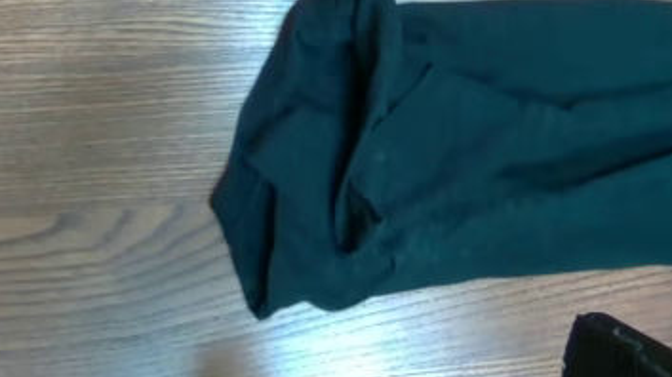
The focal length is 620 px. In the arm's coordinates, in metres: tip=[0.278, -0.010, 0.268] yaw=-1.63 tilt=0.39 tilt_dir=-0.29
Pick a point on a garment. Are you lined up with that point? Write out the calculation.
Garment: pixel (513, 136)
Where the gripper would land: (231, 134)
Offset right in the picture ≈ 0.171 m
Offset up in the picture ≈ 0.000 m
Picture right, in the arm's axes = (cos(yaw), sin(yaw)) = (cos(-1.63), sin(-1.63)) = (-0.059, -0.998)
Picture up, in the arm's axes = (-sin(yaw), cos(yaw)) = (0.998, -0.059)
Move = offset right × picture right + offset up × picture up = 0.171 × (-0.059, -0.998) + 0.000 × (0.998, -0.059) = (-0.010, -0.171) m
Goal = tip + move = (0.278, -0.010) + (-0.010, -0.171) = (0.268, -0.181) m
Length of the move = √((-0.010)² + (-0.171)²) = 0.171 m
Lined up (within 0.02 m)? 0.171 ≥ 0.02, so no
